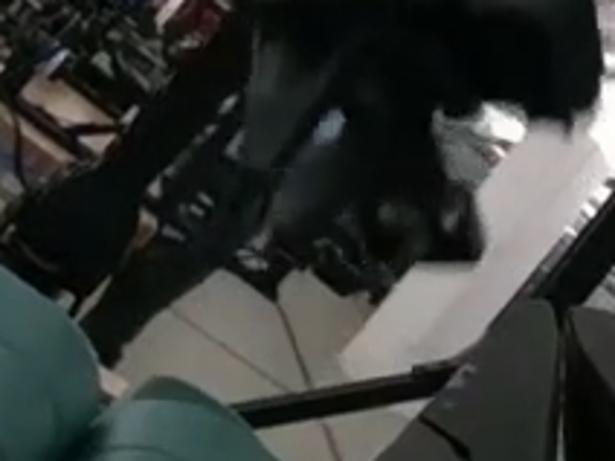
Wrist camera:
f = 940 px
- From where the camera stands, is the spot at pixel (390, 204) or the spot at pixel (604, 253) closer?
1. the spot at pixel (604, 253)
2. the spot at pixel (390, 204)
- 2
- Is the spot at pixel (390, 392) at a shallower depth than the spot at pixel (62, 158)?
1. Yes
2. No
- 1
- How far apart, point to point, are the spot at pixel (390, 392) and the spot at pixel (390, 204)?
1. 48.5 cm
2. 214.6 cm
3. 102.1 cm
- 1
